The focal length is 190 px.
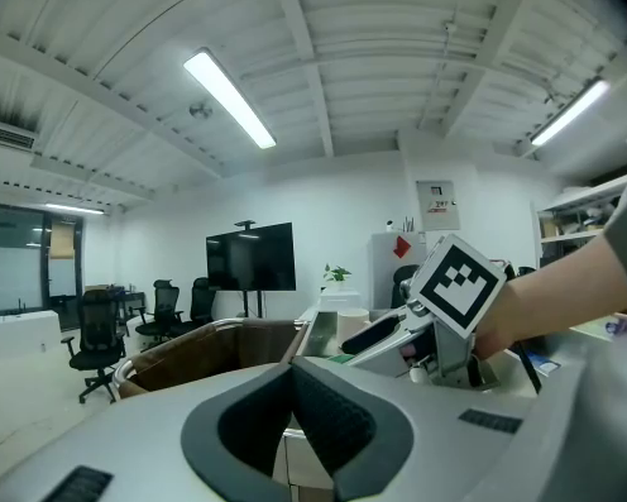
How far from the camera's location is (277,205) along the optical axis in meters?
2.579

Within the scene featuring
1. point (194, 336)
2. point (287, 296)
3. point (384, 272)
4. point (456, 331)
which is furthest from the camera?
point (287, 296)

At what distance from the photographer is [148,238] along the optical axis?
3002 mm

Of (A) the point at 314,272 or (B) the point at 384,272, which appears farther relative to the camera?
(A) the point at 314,272

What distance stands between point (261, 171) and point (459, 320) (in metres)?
2.956

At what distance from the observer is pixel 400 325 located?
0.604 ft

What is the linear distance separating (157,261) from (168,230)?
64.6cm

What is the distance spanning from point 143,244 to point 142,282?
0.797 m

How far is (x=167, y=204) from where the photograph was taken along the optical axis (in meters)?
2.974

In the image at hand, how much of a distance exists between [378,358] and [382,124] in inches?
106.57

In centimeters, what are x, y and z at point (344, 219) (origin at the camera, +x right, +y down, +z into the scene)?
(39.1, -39.9, 240.2)

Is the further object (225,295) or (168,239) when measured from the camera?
(168,239)

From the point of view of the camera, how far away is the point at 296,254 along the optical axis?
2487mm

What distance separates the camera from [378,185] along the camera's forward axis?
92.66 inches

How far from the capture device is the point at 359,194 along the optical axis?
2390mm

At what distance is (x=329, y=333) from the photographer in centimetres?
54.7

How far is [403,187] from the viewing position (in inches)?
90.21

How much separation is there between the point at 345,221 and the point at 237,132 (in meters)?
1.758

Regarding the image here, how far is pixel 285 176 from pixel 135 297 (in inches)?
143.42

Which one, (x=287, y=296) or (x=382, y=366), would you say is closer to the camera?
(x=382, y=366)

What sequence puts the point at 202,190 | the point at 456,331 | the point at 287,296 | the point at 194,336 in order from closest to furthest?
the point at 456,331, the point at 194,336, the point at 287,296, the point at 202,190

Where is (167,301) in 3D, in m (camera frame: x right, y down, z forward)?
(-2.220, 0.751, 2.343)

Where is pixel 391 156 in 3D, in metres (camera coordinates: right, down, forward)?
(1.037, -1.252, 2.355)
